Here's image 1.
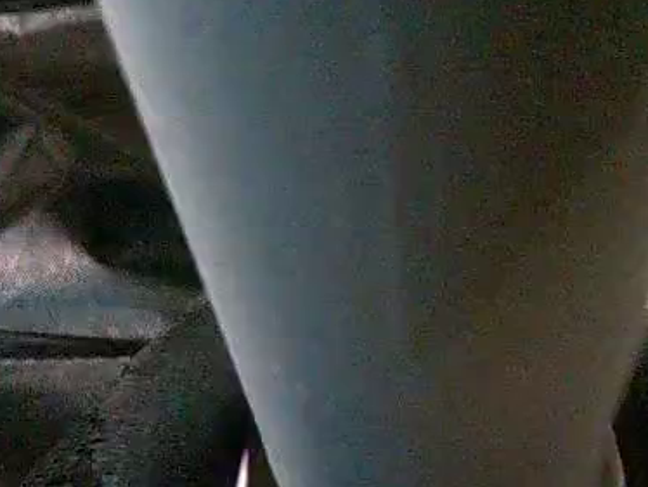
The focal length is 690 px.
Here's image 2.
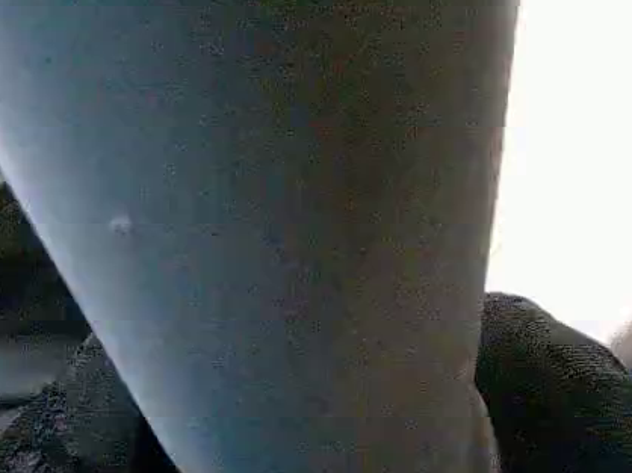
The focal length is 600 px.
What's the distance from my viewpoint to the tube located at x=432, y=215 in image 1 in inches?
1.8
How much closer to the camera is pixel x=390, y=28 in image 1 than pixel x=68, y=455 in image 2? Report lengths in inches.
1.1
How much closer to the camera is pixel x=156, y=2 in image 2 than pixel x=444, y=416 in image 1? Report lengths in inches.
0.8
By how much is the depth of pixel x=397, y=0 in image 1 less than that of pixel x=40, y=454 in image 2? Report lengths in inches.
1.1
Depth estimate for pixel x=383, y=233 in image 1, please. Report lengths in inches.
1.9
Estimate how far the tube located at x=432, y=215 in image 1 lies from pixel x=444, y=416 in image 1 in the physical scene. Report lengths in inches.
0.8
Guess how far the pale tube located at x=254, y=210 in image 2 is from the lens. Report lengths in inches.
1.8
